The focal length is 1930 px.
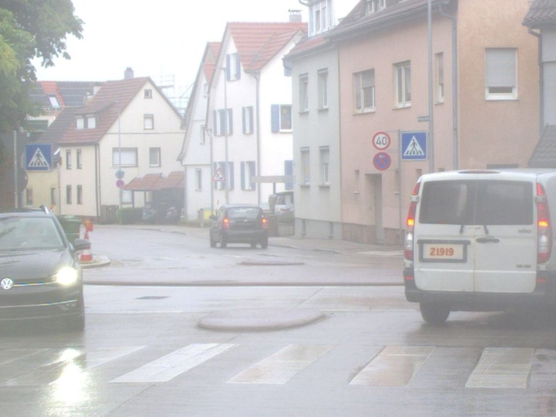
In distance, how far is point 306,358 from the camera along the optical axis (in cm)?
1830

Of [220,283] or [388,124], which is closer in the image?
[220,283]

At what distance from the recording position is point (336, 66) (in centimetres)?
7089

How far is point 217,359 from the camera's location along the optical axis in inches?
720

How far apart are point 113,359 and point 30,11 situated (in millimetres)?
28089

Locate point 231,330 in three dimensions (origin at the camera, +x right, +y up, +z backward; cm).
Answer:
(-52, -137, -2182)

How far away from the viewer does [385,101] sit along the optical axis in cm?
6481

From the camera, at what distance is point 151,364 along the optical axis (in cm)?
1784

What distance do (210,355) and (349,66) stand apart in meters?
50.4

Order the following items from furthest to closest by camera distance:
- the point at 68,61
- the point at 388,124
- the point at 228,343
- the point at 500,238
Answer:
the point at 388,124, the point at 68,61, the point at 500,238, the point at 228,343

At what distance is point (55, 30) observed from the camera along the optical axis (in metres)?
48.2

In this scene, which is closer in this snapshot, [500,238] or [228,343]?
[228,343]

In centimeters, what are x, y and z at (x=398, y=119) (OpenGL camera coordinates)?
(386, 280, -6180)

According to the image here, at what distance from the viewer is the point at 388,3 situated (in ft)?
209

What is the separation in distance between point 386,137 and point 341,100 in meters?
12.9

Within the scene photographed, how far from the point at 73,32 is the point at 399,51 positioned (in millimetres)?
18053

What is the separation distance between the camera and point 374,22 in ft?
208

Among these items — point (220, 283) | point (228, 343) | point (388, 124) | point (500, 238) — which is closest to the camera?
point (228, 343)

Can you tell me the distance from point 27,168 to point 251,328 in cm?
2955

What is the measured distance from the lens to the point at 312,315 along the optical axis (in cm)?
2326

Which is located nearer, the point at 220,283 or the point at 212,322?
the point at 212,322

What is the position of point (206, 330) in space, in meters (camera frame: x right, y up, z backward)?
(-0.81, -1.38, -22.01)

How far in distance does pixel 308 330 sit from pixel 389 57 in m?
41.4
